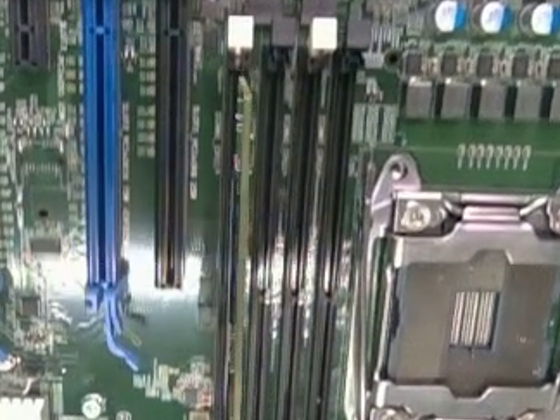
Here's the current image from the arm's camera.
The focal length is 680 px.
the point at column 393, row 272 depth (from camera): 214 mm
the point at column 239, row 12 depth (from camera): 193 mm
the point at column 70, row 208 depth (from camera): 204 mm
the point at column 52, row 381 depth (from camera): 218 mm
the point at column 415, row 213 depth (from camera): 210 mm
